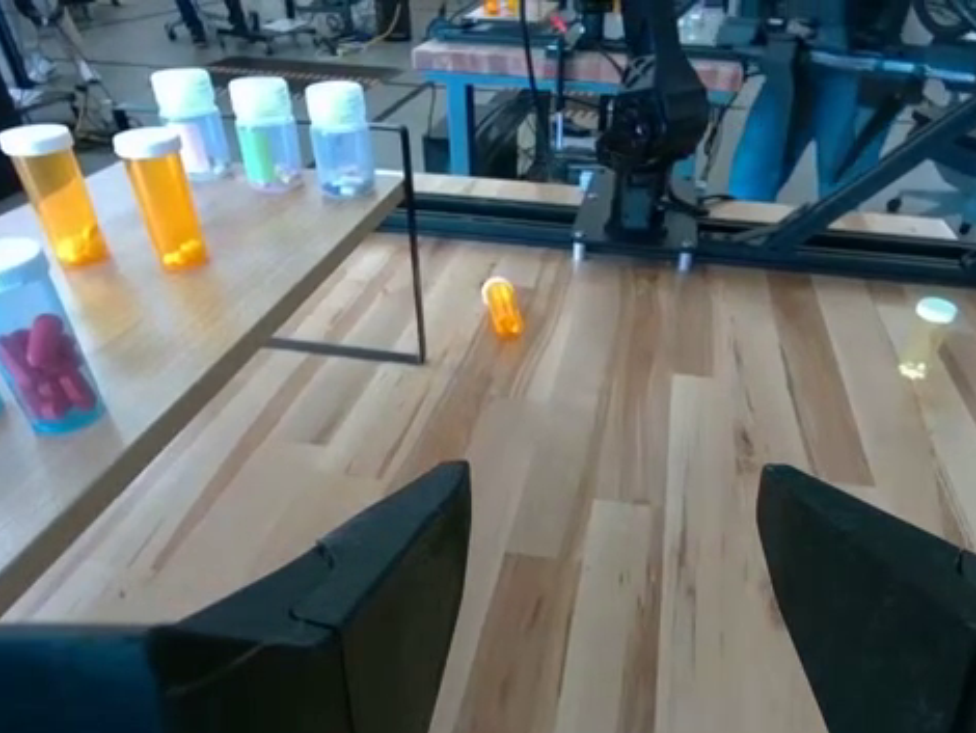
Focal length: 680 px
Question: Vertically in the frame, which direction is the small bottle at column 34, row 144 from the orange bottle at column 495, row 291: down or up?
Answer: up

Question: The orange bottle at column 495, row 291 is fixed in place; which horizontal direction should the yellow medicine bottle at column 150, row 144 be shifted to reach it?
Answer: right

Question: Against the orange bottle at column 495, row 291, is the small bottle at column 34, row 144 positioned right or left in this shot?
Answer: left

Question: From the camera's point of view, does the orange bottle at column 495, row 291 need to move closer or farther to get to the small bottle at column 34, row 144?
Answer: closer

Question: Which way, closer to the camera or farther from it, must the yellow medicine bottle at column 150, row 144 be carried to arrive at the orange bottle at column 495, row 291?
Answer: farther

